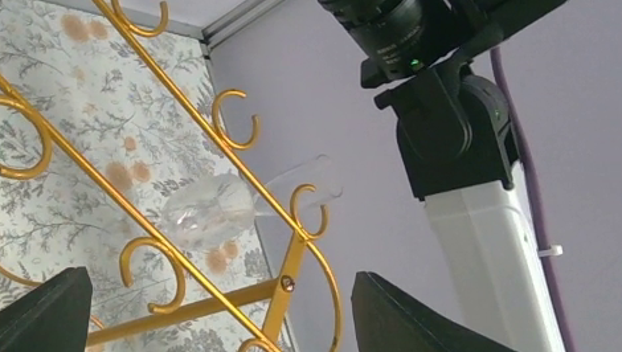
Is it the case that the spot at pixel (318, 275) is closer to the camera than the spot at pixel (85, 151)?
No.

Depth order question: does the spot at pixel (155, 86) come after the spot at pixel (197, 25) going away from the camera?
No.

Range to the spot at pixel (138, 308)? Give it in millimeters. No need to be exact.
628 mm or so.

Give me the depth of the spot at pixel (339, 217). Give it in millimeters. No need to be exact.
Close to 889 mm.

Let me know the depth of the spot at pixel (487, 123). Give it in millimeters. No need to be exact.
It's 349 mm away.

